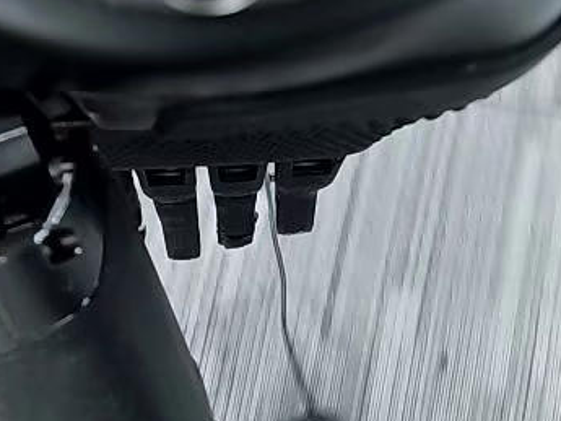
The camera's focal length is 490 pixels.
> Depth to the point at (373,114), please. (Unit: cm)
6.6 cm.
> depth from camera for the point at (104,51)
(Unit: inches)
About 1.9 in from the camera.
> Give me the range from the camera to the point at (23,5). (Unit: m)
0.042 m, roughly.
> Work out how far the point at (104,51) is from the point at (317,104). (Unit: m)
Close to 0.025 m.
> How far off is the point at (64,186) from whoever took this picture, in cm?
5.9 cm or so.
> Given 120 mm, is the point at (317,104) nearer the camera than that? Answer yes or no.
yes
